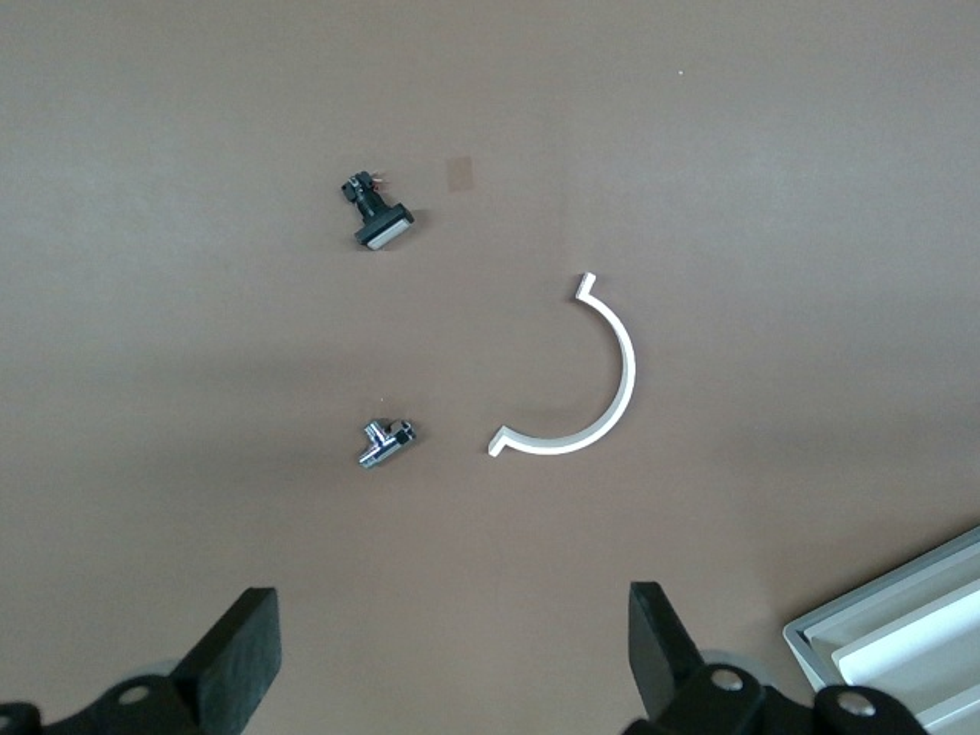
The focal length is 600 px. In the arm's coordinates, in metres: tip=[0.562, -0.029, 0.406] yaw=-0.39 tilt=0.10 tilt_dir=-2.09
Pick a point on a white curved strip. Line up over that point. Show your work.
White curved strip: at (590, 435)
Where the gripper would land: (489, 356)
Offset right in the image: about 0.095 m
Offset up in the image: about -0.076 m
Image right, in the arm's axes = (cos(yaw), sin(yaw)) = (cos(-0.39), sin(-0.39)) = (0.925, -0.380)
Image up, in the arm's axes = (-sin(yaw), cos(yaw)) = (0.380, 0.925)
Move = offset right * image right + offset up * image up = 0.095 * (0.925, -0.380) + (-0.076) * (0.380, 0.925) = (0.059, -0.106) m
New position = tip + move = (0.562, -0.029) + (0.059, -0.106) = (0.621, -0.135) m
Length of the move = sqrt(0.059^2 + (-0.106)^2) = 0.121 m
Lined up to begin with (within 0.02 m)? 0.121 >= 0.02, so no
